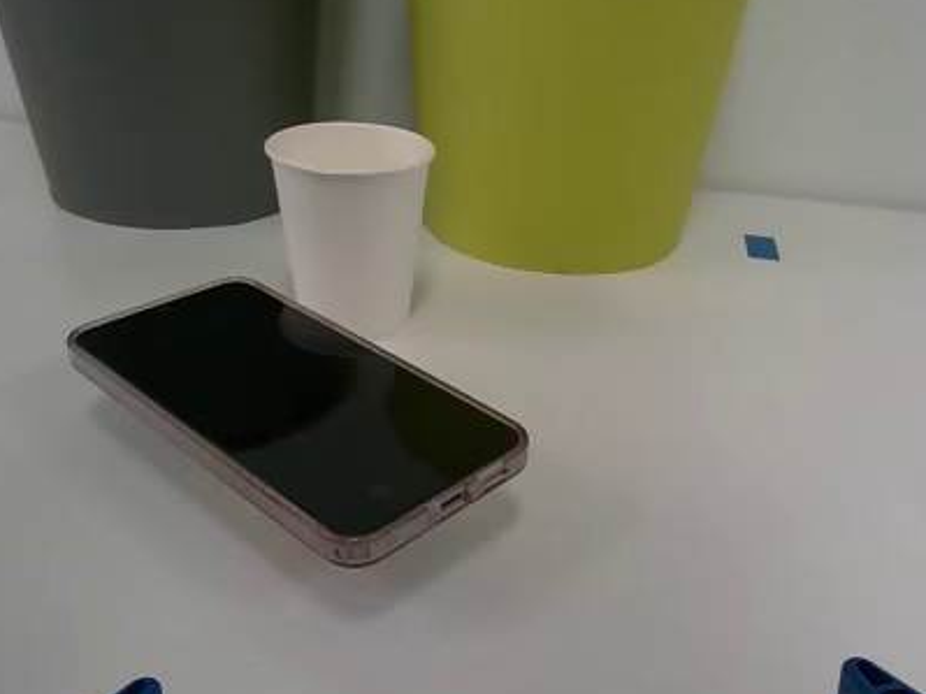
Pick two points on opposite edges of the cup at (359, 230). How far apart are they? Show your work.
Real size ≈ 6.1 cm
Endpoints: (282, 219), (420, 239)
Size in the image = √((420 - 282)² + (239 - 219)²) = 139 px
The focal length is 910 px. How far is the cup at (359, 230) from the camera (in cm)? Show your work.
Depth = focal length · real size / size in the image = 910 · 6.1 / 139 = 39.9 cm
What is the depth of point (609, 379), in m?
0.40
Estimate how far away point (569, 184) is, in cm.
46.7
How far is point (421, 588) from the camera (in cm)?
28.5
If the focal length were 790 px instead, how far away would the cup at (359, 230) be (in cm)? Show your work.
Depth = focal length · real size / size in the image = 790 · 6.1 / 139 = 34.7 cm
